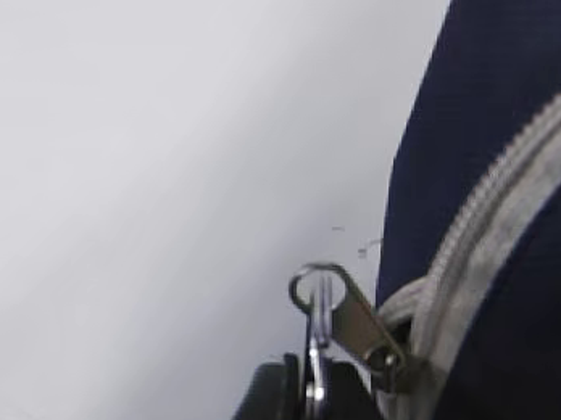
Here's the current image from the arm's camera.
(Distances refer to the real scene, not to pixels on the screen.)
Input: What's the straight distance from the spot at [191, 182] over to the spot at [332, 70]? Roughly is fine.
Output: ~8 centimetres
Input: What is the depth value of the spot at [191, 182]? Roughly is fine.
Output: ~34 centimetres
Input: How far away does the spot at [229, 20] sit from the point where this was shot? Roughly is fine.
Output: ~40 centimetres
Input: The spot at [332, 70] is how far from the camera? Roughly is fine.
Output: ~36 centimetres
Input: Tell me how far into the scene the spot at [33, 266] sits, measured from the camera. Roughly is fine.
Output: ~33 centimetres
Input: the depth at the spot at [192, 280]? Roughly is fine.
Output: ~31 centimetres
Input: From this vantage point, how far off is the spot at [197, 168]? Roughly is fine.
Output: ~34 centimetres
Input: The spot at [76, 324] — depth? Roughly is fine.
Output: ~31 centimetres
